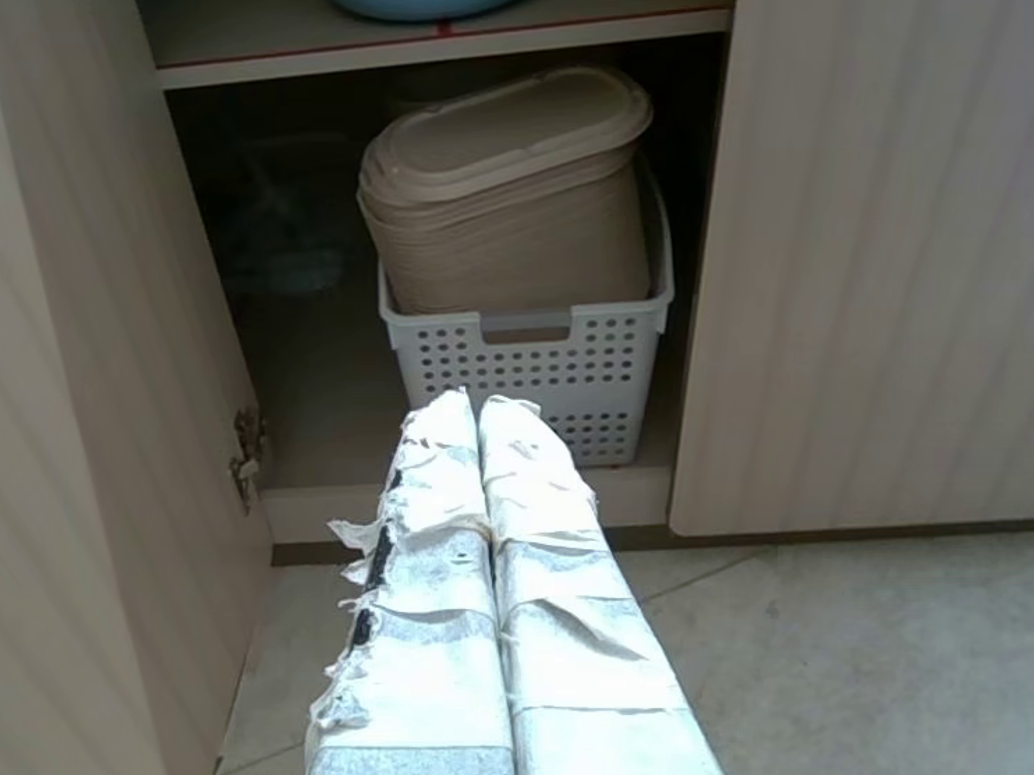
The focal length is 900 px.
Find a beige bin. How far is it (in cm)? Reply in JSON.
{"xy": [500, 195], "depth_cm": 72.4}
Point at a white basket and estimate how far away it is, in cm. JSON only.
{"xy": [574, 370], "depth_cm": 82.2}
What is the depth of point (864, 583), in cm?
86.3
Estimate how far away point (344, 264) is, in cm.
121.7
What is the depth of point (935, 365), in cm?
71.9
